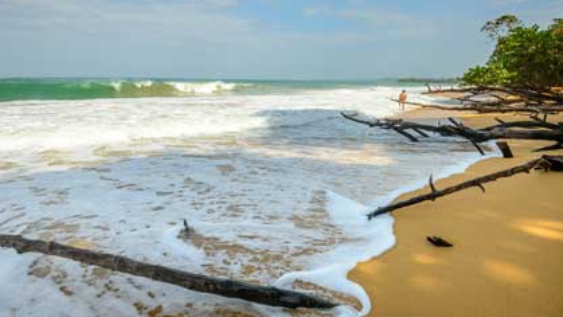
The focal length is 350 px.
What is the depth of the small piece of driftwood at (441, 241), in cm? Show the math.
Endpoints: (425, 237), (452, 246)
True span ≈ 22.5 cm
Apparent span = √((452 − 425)² + (246 − 237)²) = 28 px
Distance from the camera = focal length × true span ÷ apparent span = 350 × 22.5 ÷ 28 = 281.2 cm
